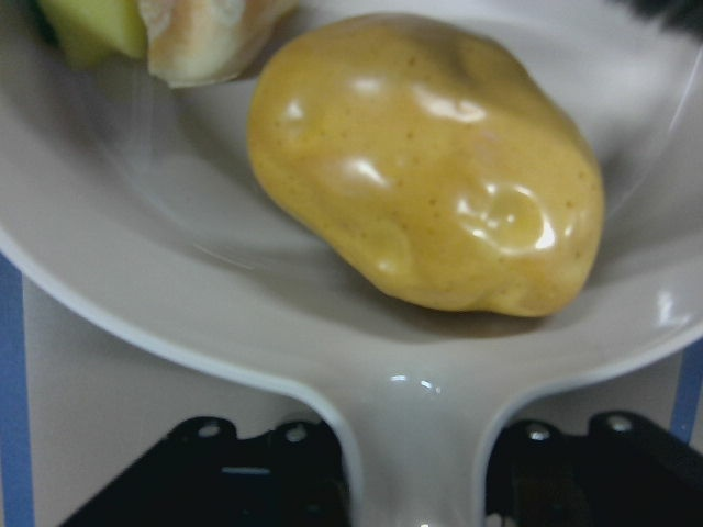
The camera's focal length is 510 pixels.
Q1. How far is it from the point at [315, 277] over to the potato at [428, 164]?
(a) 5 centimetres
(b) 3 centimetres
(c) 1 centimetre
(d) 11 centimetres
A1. (a) 5 centimetres

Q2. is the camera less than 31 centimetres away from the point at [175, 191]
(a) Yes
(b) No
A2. (a) Yes

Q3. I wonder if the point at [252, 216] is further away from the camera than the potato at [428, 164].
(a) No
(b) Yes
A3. (b) Yes

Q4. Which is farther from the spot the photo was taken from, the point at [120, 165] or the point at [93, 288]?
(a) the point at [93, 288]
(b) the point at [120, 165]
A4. (b) the point at [120, 165]

